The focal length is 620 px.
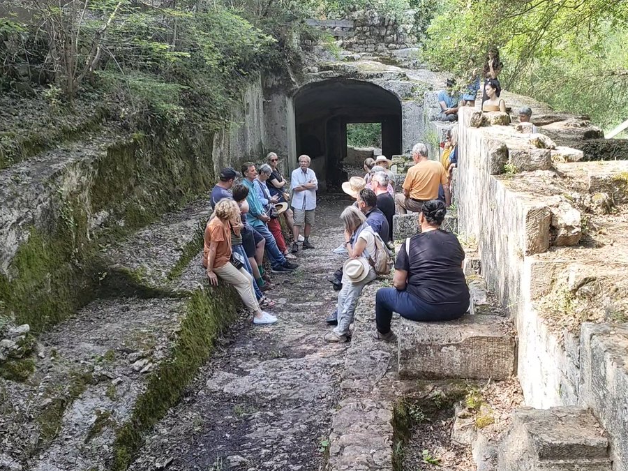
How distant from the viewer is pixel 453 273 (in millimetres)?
4398

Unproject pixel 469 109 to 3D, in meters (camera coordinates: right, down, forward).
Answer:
(2.18, -1.77, 8.68)

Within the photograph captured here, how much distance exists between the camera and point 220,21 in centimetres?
1087

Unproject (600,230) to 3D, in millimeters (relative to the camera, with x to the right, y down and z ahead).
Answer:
(1951, -33, 4187)

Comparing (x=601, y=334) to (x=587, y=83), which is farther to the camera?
(x=587, y=83)

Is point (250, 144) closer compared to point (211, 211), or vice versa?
point (211, 211)

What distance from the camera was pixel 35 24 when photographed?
7732 mm

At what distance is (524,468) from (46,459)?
3175 millimetres

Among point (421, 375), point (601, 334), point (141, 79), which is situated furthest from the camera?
point (141, 79)

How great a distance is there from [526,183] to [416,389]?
180 cm

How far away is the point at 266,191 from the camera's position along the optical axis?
31.2 feet

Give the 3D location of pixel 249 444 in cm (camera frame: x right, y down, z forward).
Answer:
(-50, 161, 483)

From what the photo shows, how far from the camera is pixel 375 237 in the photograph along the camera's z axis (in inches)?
241

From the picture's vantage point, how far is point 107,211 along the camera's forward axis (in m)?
7.41

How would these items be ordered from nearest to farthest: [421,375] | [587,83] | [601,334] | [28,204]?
[601,334]
[421,375]
[28,204]
[587,83]

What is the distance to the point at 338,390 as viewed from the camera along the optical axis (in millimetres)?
5352

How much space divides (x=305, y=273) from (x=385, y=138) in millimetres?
16742

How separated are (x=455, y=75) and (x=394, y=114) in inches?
348

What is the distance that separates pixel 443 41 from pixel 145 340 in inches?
373

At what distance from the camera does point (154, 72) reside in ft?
33.5

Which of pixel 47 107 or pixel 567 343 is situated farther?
pixel 47 107

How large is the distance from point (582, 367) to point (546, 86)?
18.1 metres

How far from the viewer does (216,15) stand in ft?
35.4
